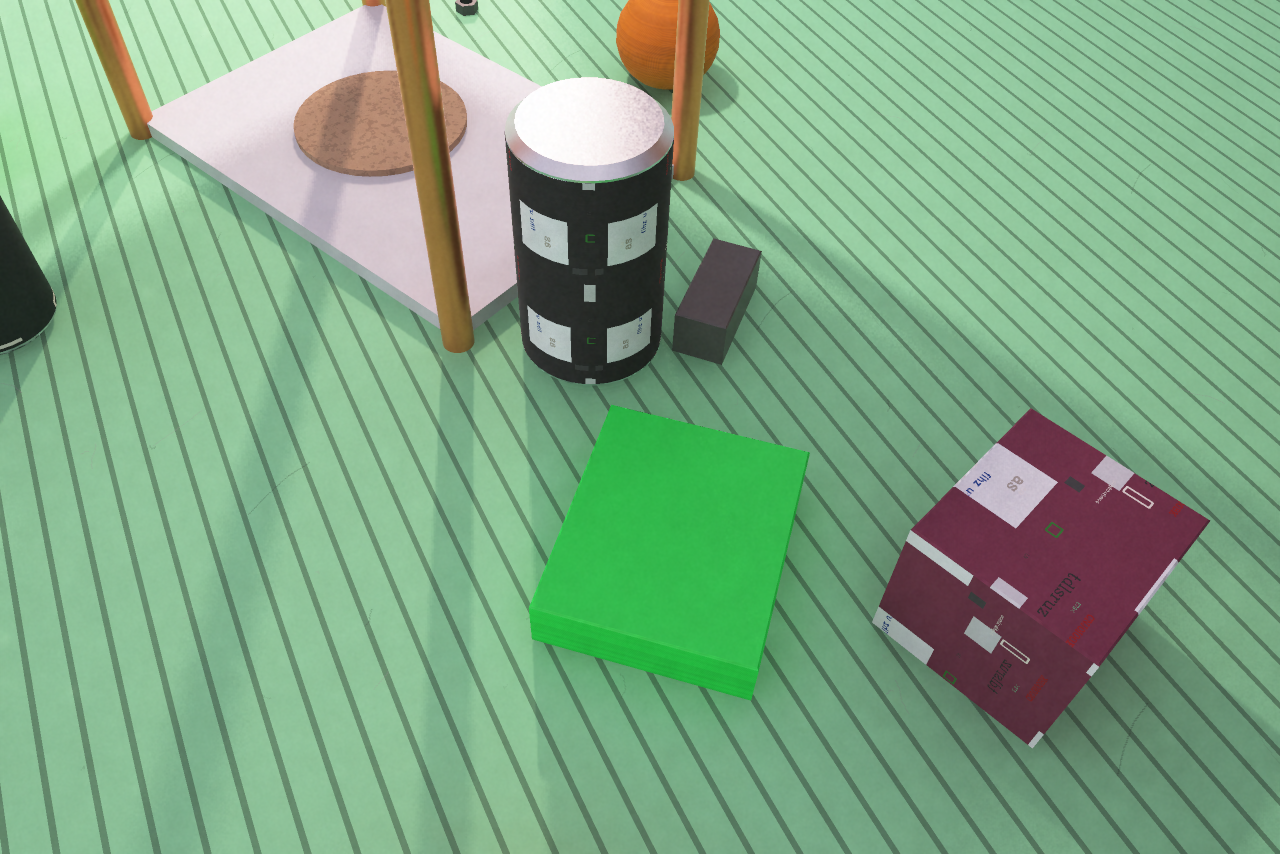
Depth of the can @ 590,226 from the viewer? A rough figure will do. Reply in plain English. Estimated at 401 millimeters.
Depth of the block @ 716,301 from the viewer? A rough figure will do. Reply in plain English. Estimated at 480 millimeters.
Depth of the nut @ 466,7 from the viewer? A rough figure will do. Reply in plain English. Estimated at 674 millimeters.
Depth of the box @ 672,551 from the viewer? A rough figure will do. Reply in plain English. Estimated at 393 millimeters.
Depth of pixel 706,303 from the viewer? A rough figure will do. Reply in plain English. Estimated at 479 millimeters.
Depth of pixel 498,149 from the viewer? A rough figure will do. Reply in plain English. Estimated at 574 millimeters.
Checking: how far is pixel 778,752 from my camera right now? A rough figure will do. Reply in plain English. Roughly 371 millimeters.
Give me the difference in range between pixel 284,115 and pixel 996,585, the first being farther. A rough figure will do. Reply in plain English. Pixel 284,115 sits 247 millimeters further back.
